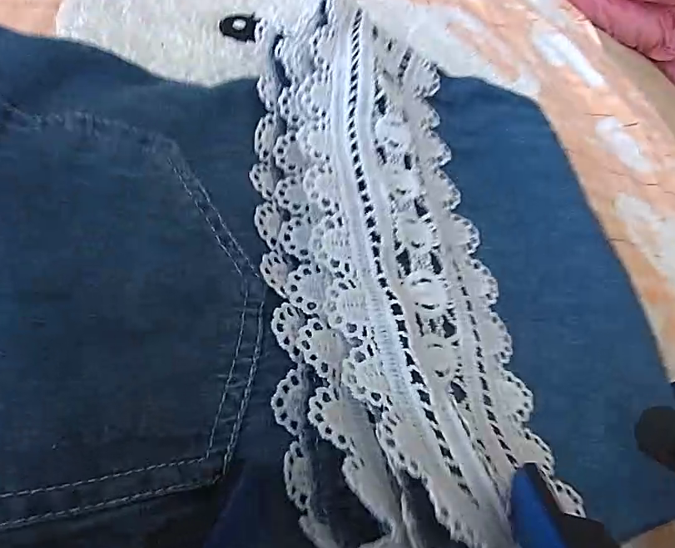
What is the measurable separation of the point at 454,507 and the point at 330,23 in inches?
6.43

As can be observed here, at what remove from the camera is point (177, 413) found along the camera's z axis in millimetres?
111

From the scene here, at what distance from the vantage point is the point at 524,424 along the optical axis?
0.15m

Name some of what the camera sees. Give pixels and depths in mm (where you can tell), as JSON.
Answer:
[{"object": "blue denim pants", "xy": [17, 298], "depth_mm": 100}, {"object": "white lace hem", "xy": [384, 298]}]

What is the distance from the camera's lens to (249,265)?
5.53 inches

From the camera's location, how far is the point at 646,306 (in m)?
0.25

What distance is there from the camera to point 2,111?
4.13 inches

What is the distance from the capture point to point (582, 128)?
0.36 metres

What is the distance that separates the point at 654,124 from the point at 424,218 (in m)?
0.54

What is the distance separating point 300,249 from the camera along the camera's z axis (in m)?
0.14

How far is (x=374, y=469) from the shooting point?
0.376 feet

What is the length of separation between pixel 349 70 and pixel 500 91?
0.364ft

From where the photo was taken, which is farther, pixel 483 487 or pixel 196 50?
pixel 196 50

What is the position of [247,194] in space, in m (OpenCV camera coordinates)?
(-0.027, -0.024, 0.152)

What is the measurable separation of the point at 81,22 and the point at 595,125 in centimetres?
38.7

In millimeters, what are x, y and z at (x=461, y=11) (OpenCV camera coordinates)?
(96, -222, 378)

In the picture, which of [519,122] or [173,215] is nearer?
[173,215]

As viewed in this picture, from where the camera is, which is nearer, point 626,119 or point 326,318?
point 326,318
